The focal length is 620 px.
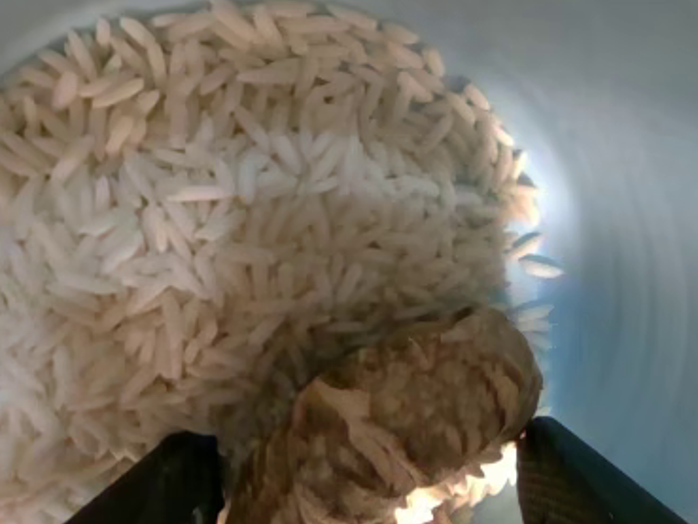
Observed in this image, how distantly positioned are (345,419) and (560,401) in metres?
0.04

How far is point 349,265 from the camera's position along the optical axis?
0.294 feet

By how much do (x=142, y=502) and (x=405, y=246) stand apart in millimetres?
47

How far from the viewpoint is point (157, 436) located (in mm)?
94

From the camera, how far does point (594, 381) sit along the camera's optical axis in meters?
0.10

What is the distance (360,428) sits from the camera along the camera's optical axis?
0.08 m

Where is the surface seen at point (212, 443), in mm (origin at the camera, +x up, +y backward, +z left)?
(-27, -94, 20)

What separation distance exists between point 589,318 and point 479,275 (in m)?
0.02

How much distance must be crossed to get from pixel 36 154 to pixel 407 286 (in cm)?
5.4

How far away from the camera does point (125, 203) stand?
83 mm

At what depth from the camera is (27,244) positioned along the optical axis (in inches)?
3.29

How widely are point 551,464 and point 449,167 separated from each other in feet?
0.14

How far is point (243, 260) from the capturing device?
0.285 feet

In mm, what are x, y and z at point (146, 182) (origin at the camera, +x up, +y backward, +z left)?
(11, -82, 27)

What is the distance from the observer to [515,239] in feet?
0.30

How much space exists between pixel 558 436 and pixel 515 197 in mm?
34

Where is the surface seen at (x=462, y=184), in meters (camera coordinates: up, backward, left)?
(0.011, -0.088, -0.016)

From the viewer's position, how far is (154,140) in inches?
3.21
